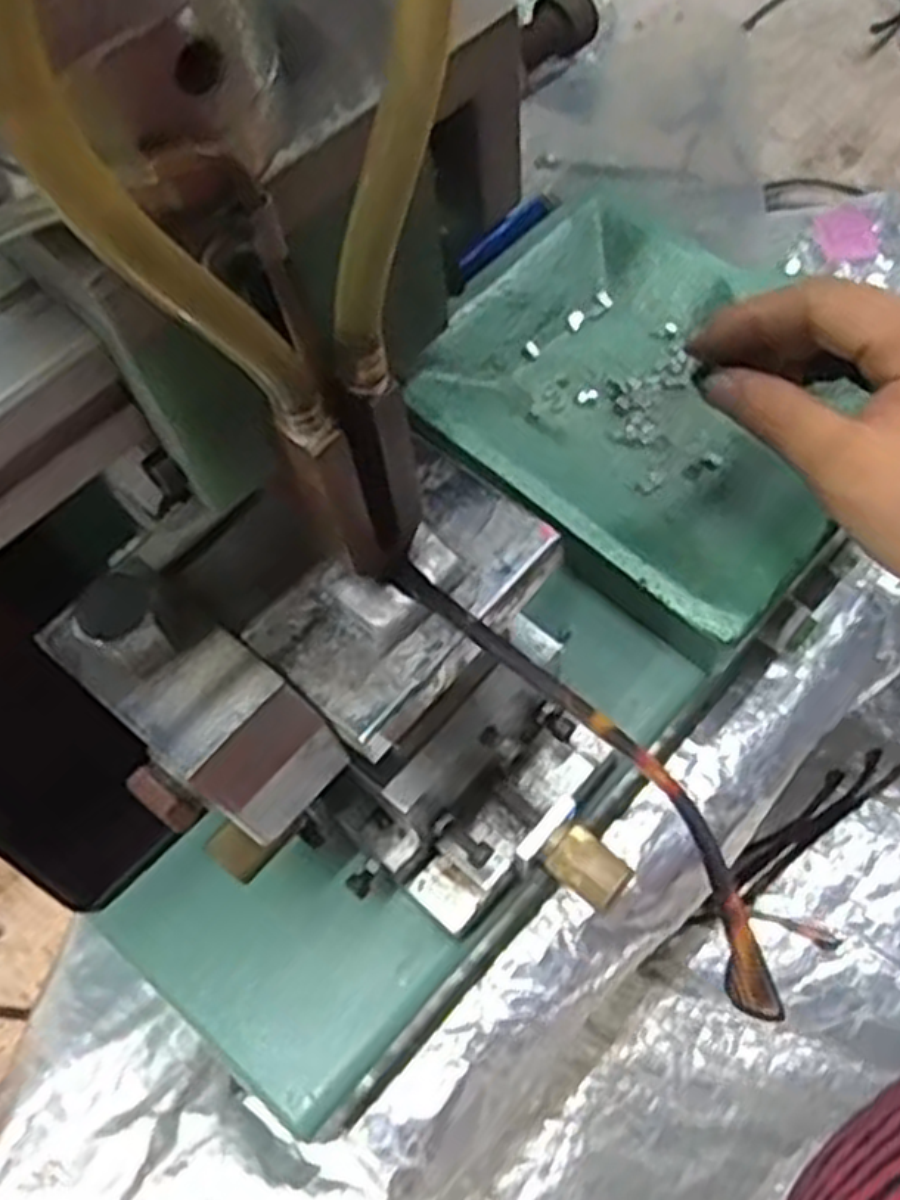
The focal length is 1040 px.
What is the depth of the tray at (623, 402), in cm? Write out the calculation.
Opposite edges: (495, 278), (833, 533)
Actual size ≈ 17.6 cm
Size in the image = sqrt((833 - 495)^2 + (533 - 278)^2) = 423 px
Depth = focal length * actual size / size in the image = 1040 * 17.6 / 423 = 43.3 cm
